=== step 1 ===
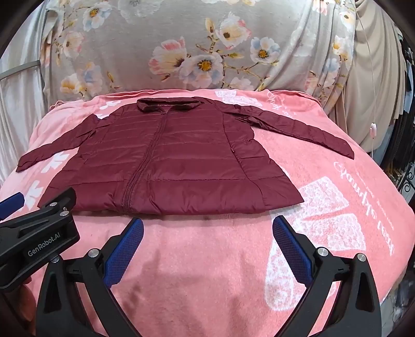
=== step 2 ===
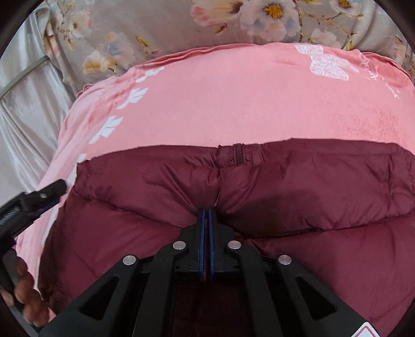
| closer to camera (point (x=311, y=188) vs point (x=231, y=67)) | Point (x=311, y=188). |
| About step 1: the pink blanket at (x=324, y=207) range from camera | 0.238 metres. |
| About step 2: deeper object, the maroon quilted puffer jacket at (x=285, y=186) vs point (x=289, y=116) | Point (x=289, y=116). |
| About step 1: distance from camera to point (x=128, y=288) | 0.133 metres. |
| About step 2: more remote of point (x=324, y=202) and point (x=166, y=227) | Point (x=166, y=227). |
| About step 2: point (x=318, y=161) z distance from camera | 0.102 metres. |
